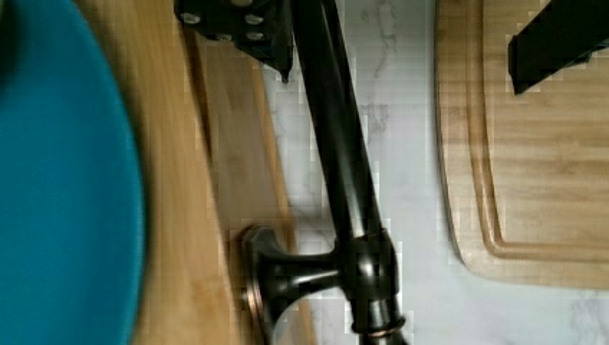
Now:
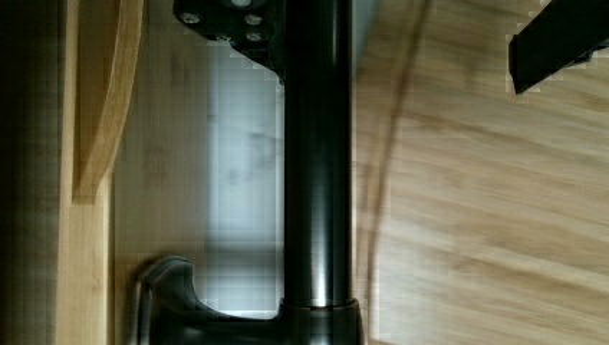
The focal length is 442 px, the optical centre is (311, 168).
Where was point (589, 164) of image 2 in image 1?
out of view
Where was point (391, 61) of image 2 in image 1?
[468, 17]
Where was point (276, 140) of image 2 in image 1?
[385, 105]
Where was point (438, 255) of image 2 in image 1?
[543, 165]
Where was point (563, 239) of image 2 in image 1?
out of view
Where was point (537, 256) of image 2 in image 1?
out of view
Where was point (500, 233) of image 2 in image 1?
[592, 136]
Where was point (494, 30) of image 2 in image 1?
out of view
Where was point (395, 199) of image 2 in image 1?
[497, 129]
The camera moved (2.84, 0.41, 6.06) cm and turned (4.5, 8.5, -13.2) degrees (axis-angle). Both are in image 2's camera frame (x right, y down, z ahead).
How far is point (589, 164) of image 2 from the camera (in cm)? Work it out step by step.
Same point in image 1: out of view, so can't triangulate
Estimated depth ≈ 21.2 cm
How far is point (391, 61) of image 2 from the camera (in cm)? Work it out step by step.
Same point in image 1: (468, 17)
Lens distortion: small
Without the rotation = (468, 17) rotated by (-4.5, -8.5, 13.2) degrees = (420, 90)
Parallax in x = 420 − 391 = 29 px
Pixels from centre = 420 − 311 = 109 px
Depth = (focal length × move right − pixels from centre × move ahead) ÷ parallax = (442 × 2.84 − 109 × 6.06) ÷ 29 = (1255.28 − 660.54) ÷ 29 = 594.74 ÷ 29 = 20.5 cm
